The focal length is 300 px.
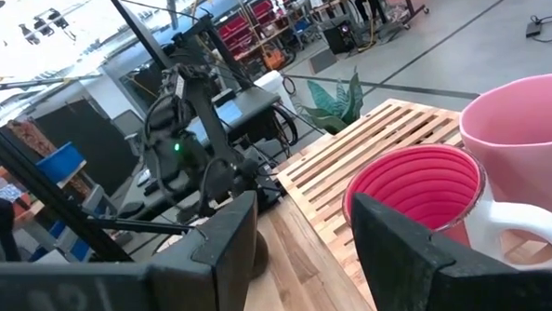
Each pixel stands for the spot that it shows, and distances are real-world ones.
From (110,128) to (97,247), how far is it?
15.939 feet

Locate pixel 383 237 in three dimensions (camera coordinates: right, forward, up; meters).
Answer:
(0.029, 0.080, -0.022)

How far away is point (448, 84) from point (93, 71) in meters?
4.87

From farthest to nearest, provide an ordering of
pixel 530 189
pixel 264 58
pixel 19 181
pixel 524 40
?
pixel 264 58 → pixel 524 40 → pixel 19 181 → pixel 530 189

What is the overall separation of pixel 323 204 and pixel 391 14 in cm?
586.7

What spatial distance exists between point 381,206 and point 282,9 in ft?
19.56

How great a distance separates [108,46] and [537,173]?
555.4 centimetres

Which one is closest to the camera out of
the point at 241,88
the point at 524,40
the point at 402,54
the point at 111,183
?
the point at 241,88

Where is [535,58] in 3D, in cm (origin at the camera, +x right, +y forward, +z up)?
(209.4, 239.8, 78.3)

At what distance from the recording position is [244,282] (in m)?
0.09

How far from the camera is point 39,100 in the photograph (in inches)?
166.58

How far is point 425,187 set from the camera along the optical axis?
0.21 meters

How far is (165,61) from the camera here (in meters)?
1.03

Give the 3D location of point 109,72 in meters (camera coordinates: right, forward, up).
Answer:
(-2.728, 4.879, 1.360)

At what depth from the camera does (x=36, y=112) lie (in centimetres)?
415.7

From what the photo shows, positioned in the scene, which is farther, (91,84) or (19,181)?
(91,84)

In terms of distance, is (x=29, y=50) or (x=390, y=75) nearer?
(x=390, y=75)

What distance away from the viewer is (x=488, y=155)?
0.639 ft

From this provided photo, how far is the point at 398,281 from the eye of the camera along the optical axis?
0.07 metres

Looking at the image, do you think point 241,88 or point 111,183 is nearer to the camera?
point 241,88

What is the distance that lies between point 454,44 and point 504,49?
2.441ft

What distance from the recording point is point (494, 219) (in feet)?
0.49

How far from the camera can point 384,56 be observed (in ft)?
14.14
